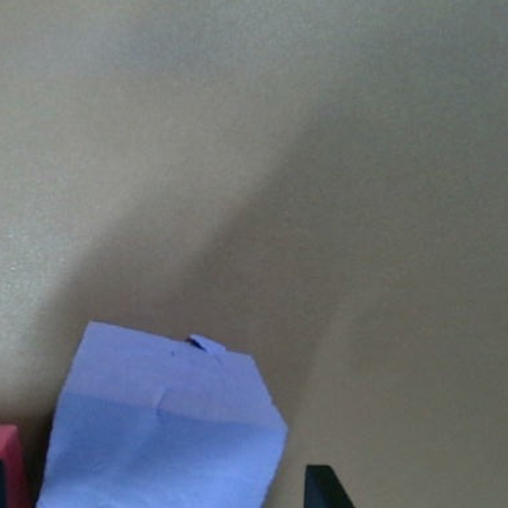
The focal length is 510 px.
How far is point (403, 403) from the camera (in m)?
0.20
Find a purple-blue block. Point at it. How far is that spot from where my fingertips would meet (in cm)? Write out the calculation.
Where the fingertips would meet: at (155, 490), depth ≈ 16.4 cm
Purple-blue block: at (170, 433), depth ≈ 13.6 cm
Forward = object depth - fingertip depth = 13.6 - 16.4 = -2.8 cm
Right of the fingertips ≈ 0.6 cm
Down from the fingertips ≈ -2.6 cm
Distance = √(forward² + right² + down²) = √((-2.8)² + 0.6² + (-2.6)²) = 3.9 cm
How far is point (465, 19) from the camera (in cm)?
16.7
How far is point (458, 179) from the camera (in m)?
0.18
